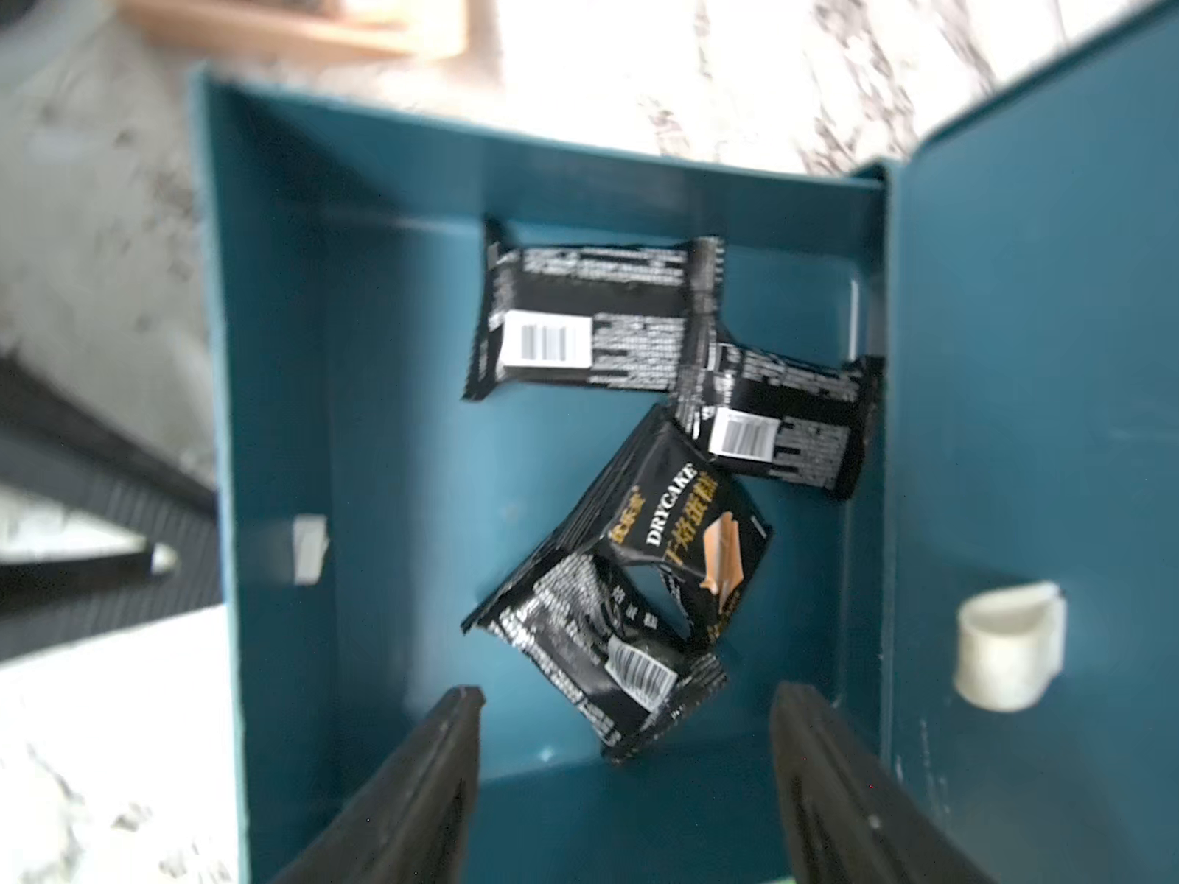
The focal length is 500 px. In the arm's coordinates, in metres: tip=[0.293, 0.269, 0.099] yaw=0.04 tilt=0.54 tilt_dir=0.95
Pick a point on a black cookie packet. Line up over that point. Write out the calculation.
Black cookie packet: at (585, 311)
Going straight down, the gripper lands at: (547, 600)
Error right in the picture ≈ 0.013 m
Error up in the picture ≈ 0.087 m
Picture right, in the arm's axes = (cos(yaw), sin(yaw)) = (cos(0.04), sin(0.04)) = (0.999, 0.040)
Picture up, in the arm's axes = (-sin(yaw), cos(yaw)) = (-0.040, 0.999)
Move = error right × picture right + error up × picture up = 0.013 × (0.999, 0.040) + 0.087 × (-0.040, 0.999) = (0.010, 0.087) m
Target = tip + move = (0.293, 0.269) + (0.010, 0.087) = (0.303, 0.356) m
Distance to move = √(0.010² + 0.087²) = 0.088 m
Lined up before moving (within 0.02 m)? 0.088 ≥ 0.02, so no
